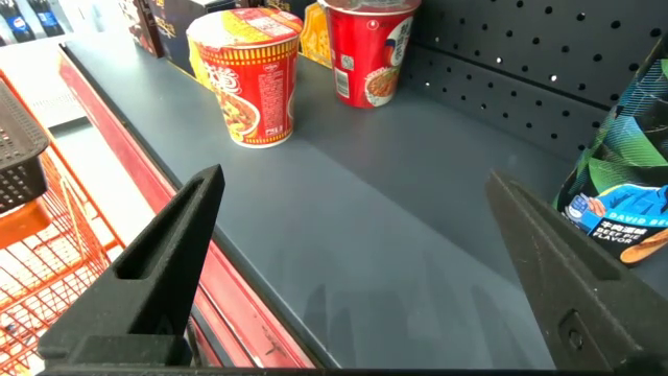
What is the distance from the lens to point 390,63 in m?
0.378

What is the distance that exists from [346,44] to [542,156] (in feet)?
0.754

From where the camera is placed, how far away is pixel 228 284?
256mm

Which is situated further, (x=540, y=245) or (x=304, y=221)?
(x=304, y=221)

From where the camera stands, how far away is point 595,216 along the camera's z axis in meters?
0.227

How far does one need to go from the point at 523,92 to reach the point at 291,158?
0.244 meters

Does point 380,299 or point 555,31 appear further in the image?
point 555,31

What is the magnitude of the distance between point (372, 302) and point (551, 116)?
10.36 inches

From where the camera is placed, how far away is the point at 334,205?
29.2 cm

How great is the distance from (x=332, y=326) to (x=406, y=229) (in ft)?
0.323

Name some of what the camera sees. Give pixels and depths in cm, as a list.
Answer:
- chip bag [626,157]: 20.0 cm

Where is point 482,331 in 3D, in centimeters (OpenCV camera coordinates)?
(9.5, 9.2, 21.5)

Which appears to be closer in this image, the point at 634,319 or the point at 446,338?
the point at 634,319

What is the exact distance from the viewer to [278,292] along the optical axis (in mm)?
233

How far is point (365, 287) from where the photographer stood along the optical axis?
237 millimetres

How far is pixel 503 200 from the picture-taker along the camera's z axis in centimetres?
11.1

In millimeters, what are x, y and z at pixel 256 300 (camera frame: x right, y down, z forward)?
(-52, 78, 232)

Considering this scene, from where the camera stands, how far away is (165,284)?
0.255ft
